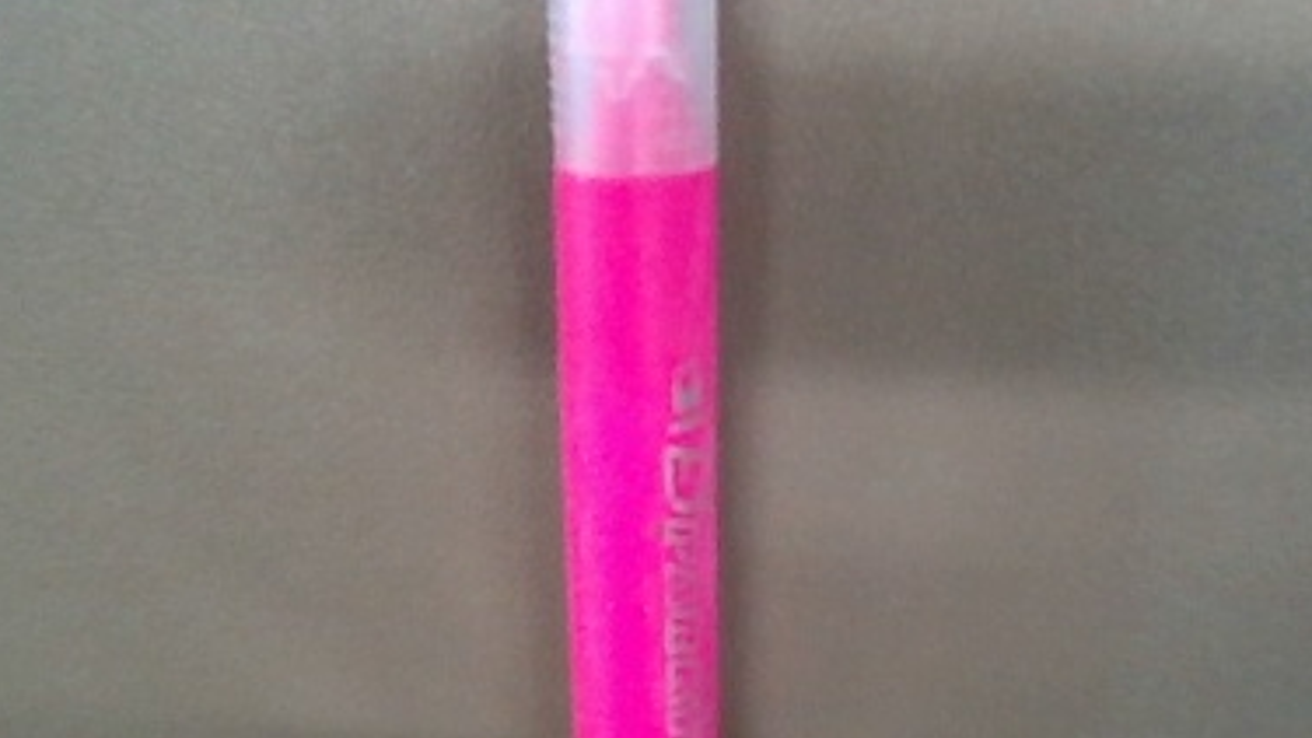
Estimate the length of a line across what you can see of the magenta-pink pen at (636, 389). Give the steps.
Real size ≈ 1.4 cm
Edges: (560, 390), (714, 389)
Apparent size = √((714 - 560)² + (390 - 389)²) = 154 px
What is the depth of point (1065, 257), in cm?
13.5
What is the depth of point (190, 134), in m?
0.13
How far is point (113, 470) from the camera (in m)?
0.14
